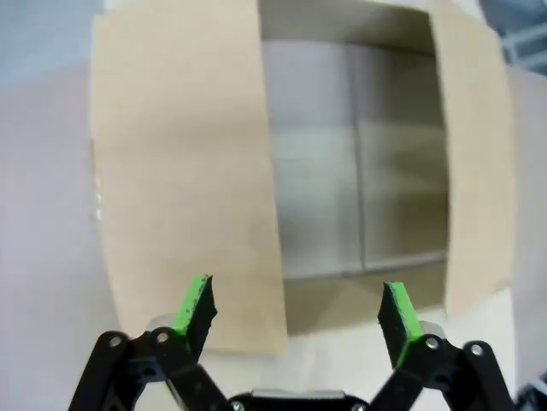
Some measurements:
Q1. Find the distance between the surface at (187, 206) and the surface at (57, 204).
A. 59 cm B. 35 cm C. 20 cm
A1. C

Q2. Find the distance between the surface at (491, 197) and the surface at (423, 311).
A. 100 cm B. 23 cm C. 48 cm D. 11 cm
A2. D

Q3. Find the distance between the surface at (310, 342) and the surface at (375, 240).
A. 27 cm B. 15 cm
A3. B

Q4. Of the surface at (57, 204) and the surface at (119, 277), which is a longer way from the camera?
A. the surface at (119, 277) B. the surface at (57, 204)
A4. B

